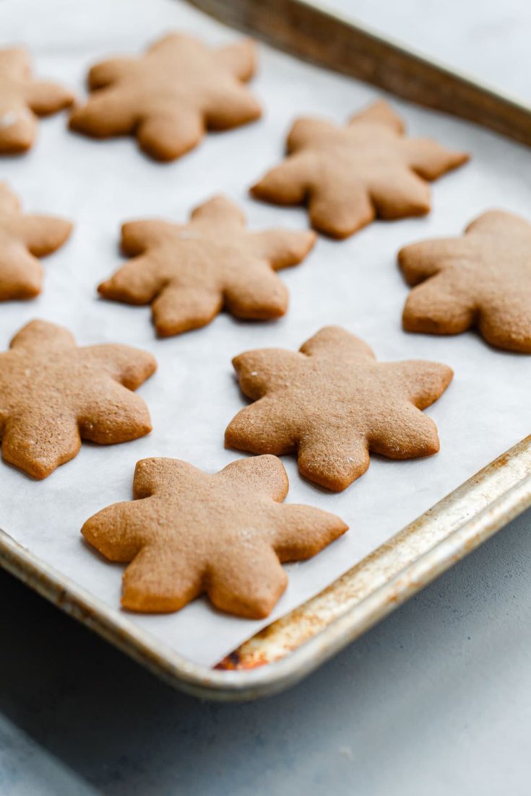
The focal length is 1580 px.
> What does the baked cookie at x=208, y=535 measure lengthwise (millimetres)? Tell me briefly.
It comes to about 83 mm.
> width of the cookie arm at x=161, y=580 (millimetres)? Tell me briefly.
Somewhere near 26 mm.
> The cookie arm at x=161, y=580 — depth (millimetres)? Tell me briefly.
It's roughly 494 mm from the lens.
